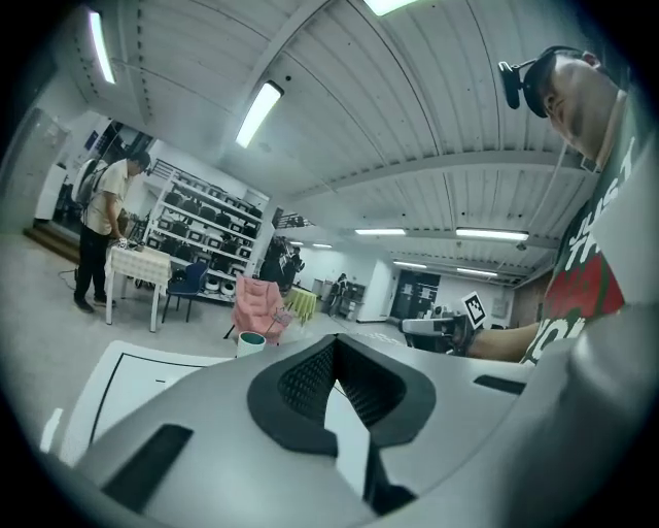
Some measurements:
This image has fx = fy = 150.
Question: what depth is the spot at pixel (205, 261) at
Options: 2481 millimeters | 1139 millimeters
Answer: 2481 millimeters

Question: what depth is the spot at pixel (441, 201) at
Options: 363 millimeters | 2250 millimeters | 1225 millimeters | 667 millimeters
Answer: 2250 millimeters

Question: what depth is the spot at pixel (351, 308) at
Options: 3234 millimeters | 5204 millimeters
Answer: 5204 millimeters

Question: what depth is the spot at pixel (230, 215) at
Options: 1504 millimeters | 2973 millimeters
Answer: 2973 millimeters

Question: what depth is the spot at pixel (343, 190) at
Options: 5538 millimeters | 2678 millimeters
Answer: 2678 millimeters

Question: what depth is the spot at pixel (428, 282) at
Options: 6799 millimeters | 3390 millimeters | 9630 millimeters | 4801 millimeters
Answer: 4801 millimeters

